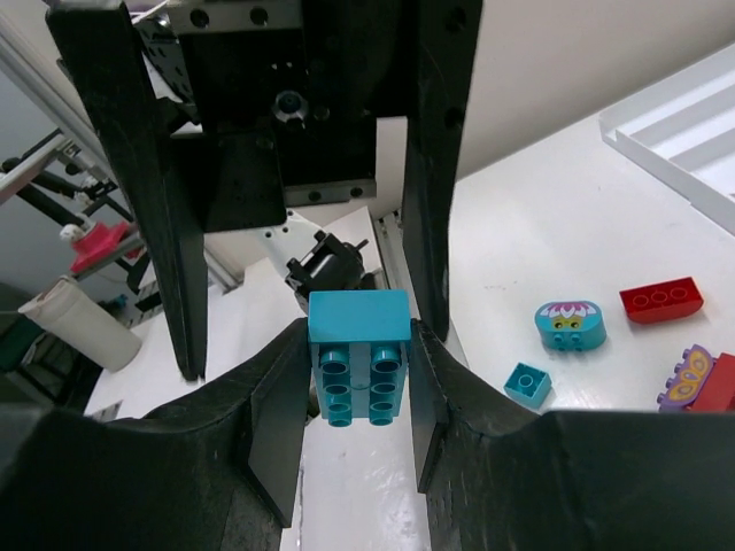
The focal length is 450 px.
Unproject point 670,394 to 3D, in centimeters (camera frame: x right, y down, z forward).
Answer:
(23.0, 9.6, 35.1)

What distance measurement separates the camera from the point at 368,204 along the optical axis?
82.7 cm

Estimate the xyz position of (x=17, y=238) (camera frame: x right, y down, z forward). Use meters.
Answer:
(-1.890, -0.180, 2.339)

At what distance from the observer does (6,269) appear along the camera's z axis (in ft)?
7.967

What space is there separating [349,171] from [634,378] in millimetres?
342

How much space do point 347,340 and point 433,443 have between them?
5.6 cm

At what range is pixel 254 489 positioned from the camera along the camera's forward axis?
0.079m

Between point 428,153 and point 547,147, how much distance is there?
62.8 centimetres

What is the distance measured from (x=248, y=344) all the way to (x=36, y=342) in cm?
219.8

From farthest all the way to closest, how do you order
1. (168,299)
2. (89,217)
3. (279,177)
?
(89,217) → (279,177) → (168,299)

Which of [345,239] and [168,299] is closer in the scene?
[168,299]

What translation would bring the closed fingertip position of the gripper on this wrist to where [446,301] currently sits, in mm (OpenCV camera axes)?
(30, -9, 10)

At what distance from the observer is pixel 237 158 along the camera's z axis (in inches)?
7.35

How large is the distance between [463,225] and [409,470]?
36.7cm

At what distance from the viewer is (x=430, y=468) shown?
0.293 feet

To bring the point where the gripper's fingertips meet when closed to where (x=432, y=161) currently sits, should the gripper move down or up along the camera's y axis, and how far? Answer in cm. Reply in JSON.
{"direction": "up", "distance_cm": 5.8}

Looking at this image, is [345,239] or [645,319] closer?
[645,319]

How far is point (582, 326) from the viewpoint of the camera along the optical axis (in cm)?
42.9

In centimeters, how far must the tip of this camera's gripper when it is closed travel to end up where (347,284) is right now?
37.6

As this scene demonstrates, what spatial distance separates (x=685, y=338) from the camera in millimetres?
407

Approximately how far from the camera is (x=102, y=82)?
0.445 ft

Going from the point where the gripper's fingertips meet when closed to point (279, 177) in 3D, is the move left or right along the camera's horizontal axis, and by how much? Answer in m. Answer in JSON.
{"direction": "left", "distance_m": 0.037}

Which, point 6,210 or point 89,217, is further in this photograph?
point 6,210

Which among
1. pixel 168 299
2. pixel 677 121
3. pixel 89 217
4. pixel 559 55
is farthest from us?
pixel 89 217

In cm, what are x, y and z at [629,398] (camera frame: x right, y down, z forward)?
(22.2, 11.1, 39.3)

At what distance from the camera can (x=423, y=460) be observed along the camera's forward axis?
3.88 inches

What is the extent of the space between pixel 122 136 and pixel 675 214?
1.827ft
